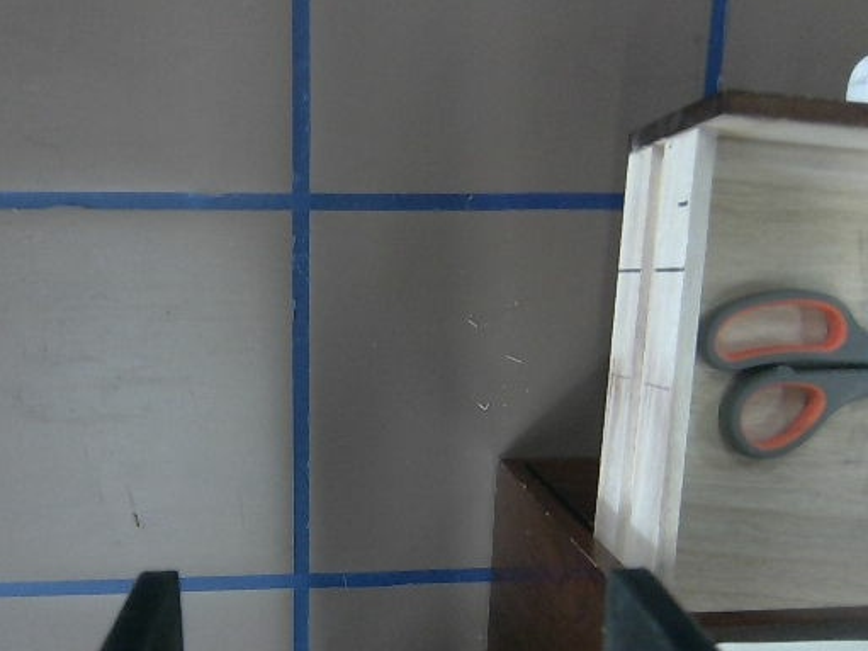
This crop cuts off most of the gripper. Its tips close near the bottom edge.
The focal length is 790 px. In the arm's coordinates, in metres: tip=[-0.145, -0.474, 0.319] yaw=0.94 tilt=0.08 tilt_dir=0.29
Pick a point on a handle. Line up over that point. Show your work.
Handle: at (775, 407)
Going straight down, the gripper lands at: (317, 382)
Error right in the picture ≈ 0.215 m
Error up in the picture ≈ 0.002 m
Picture right, in the arm's axes = (cos(yaw), sin(yaw)) = (cos(0.94), sin(0.94)) = (0.590, 0.808)
Picture up, in the arm's axes = (-sin(yaw), cos(yaw)) = (-0.808, 0.590)
Move = error right · picture right + error up · picture up = 0.215 · (0.590, 0.808) + 0.002 · (-0.808, 0.590) = (0.125, 0.175) m
New position = tip + move = (-0.145, -0.474) + (0.125, 0.175) = (-0.020, -0.299) m
Distance to move = √(0.125² + 0.175²) = 0.215 m
Lined up before moving (within 0.02 m)? 0.215 ≥ 0.02, so no
